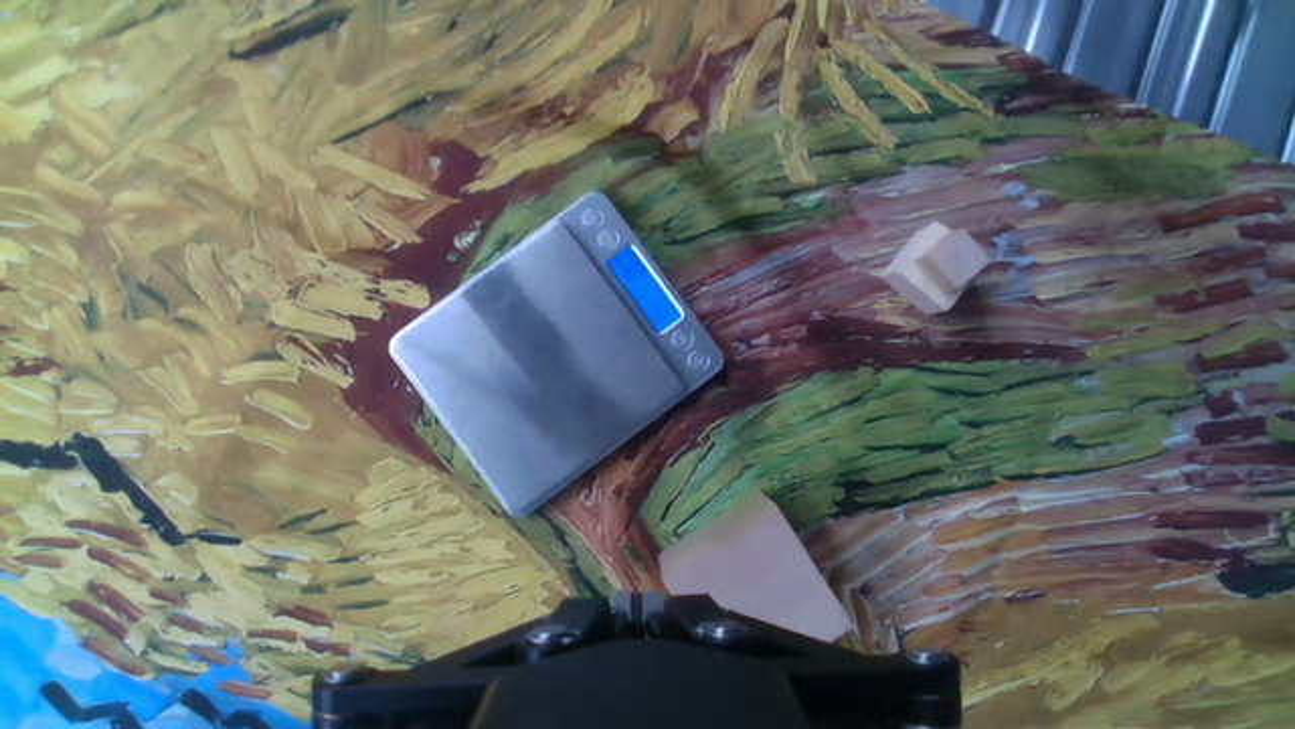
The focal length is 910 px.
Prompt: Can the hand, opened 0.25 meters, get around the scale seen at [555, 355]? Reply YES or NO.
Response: YES.

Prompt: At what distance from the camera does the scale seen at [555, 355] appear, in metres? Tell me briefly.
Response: The scale seen at [555, 355] sits about 0.429 meters away.

